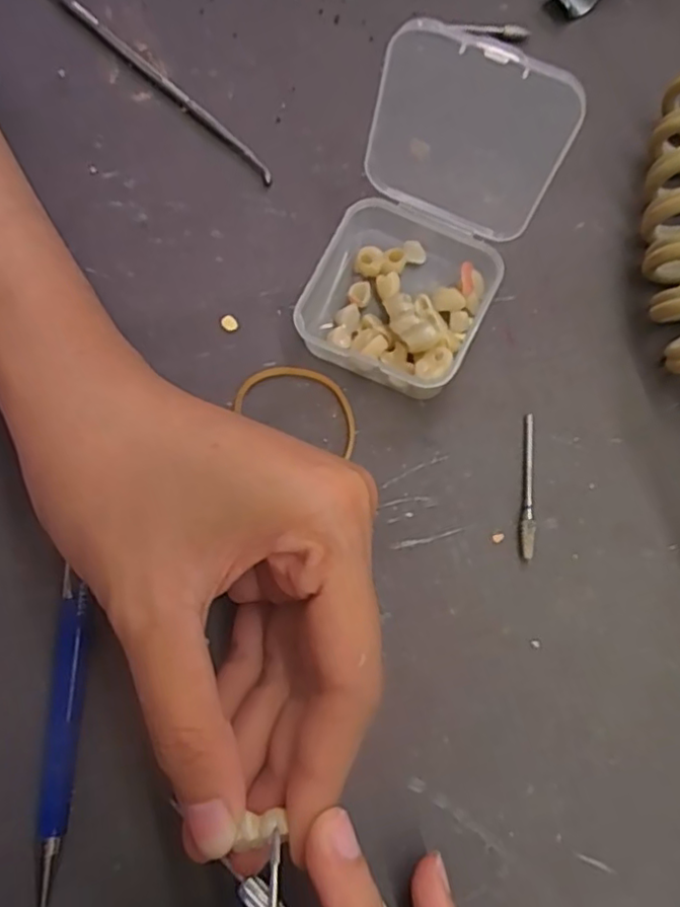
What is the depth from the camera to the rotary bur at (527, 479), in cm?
20.6
